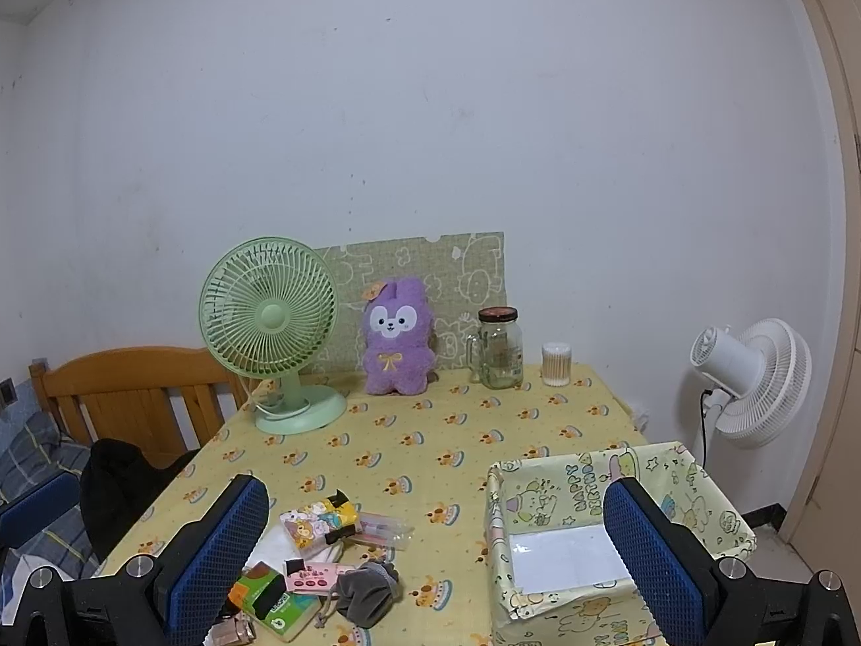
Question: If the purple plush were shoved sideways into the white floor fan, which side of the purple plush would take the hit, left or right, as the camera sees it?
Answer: right

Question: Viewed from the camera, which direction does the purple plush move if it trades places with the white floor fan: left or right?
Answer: right

